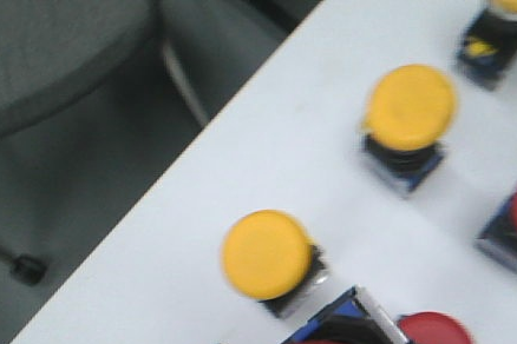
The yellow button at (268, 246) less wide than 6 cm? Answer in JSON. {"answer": true}
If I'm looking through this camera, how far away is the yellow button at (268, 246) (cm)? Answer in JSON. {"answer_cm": 24.3}
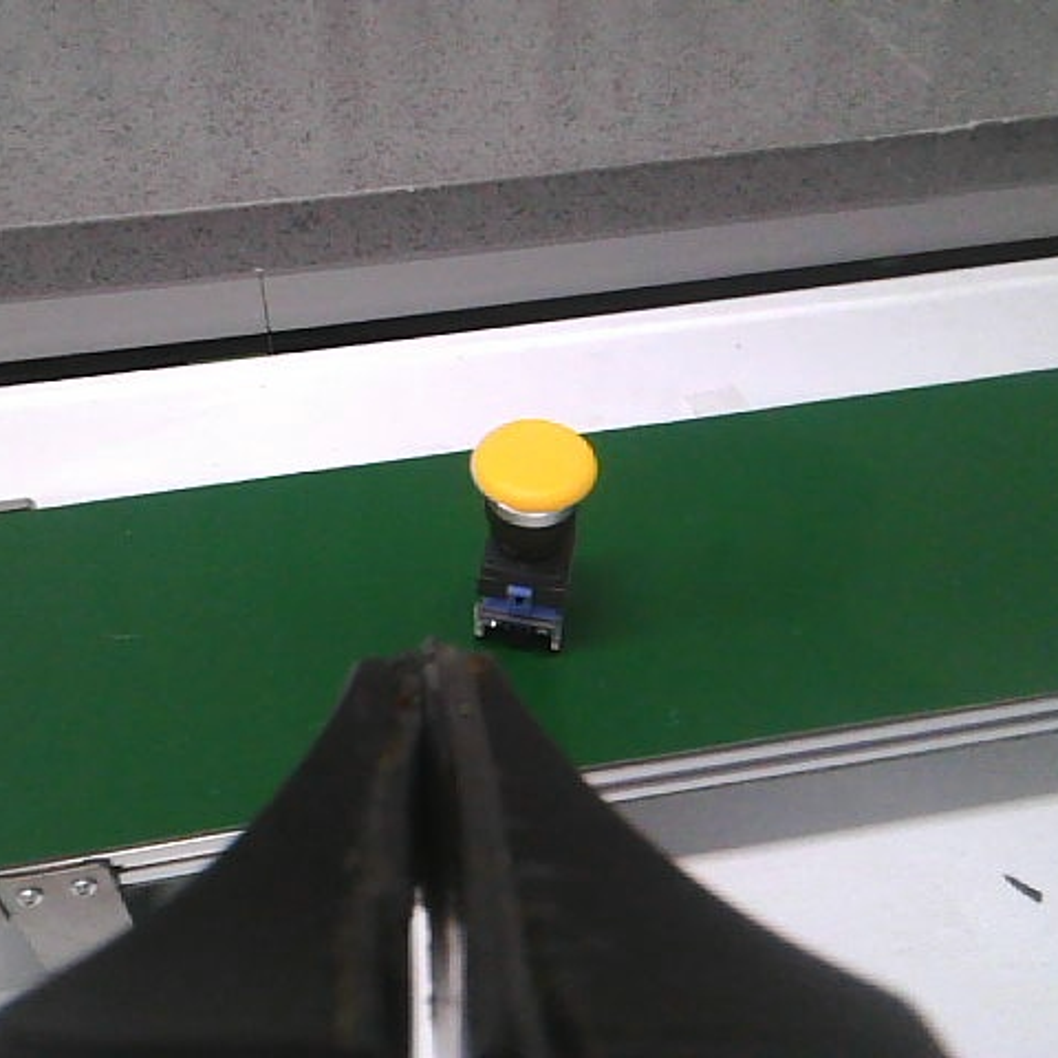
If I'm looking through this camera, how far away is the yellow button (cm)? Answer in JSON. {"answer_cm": 31.6}
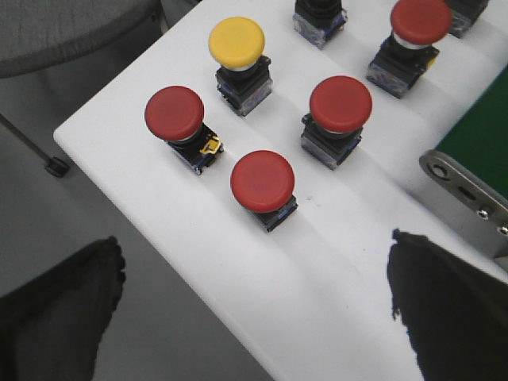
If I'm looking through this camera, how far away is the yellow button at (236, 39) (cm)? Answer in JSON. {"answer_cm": 25.8}
